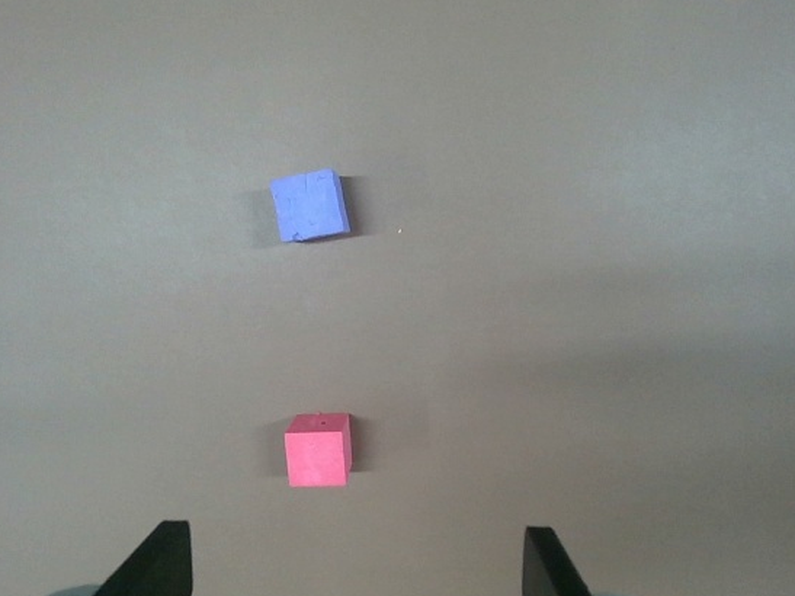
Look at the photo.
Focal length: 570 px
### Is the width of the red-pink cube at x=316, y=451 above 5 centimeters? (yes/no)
Yes

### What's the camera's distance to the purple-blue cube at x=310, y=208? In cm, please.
53.2 centimeters

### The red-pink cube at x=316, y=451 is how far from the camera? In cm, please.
57.5 centimeters

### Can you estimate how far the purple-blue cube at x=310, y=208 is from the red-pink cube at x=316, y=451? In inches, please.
9.5 inches

